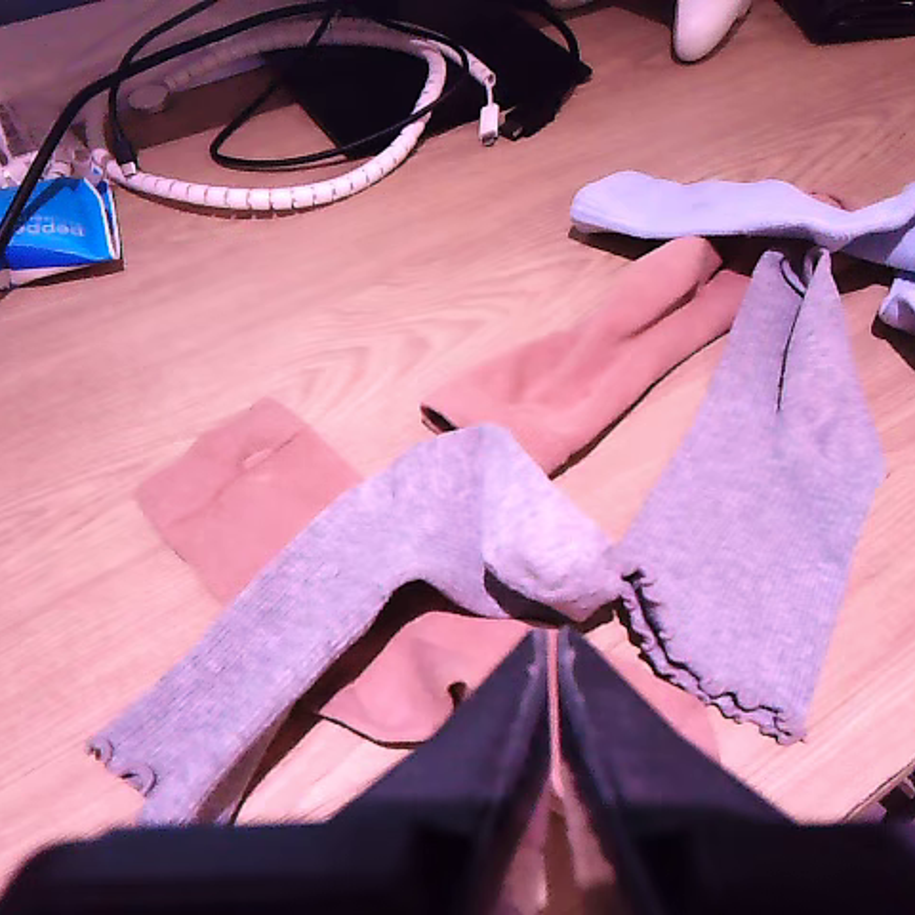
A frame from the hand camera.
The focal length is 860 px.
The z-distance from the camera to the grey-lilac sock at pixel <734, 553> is 33.2 cm.
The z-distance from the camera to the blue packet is 46.0 cm.
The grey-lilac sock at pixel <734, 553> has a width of 7.7 cm.
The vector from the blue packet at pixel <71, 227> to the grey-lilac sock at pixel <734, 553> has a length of 38.1 cm.
